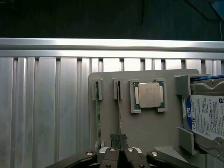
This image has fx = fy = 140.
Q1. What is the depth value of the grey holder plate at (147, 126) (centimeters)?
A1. 24.8 cm.

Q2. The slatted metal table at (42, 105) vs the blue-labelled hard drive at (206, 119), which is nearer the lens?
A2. The blue-labelled hard drive.

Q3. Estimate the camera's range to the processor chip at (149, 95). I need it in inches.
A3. 9.3 in.

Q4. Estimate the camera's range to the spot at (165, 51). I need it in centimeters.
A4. 26.8 cm.

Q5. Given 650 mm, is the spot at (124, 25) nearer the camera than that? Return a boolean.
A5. False

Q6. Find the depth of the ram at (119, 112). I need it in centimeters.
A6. 22.9 cm.

